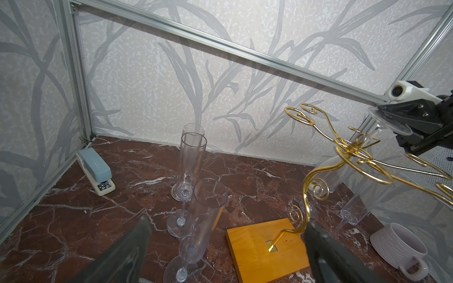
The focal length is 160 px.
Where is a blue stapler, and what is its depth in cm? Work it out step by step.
Position in the image: (95, 167)
Edge pixels: (84, 148), (110, 192)
Size in pixels = √((110 − 84)² + (192 − 148)²) = 51 px
Actual size ≈ 13.9 cm
Depth = focal length × actual size ÷ size in pixels = 160 × 13.9 ÷ 51 = 43.6 cm
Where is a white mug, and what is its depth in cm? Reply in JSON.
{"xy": [395, 243], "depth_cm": 47.6}
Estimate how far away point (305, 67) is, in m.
0.620
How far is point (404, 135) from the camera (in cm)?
26.5
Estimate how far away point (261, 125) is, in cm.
72.4
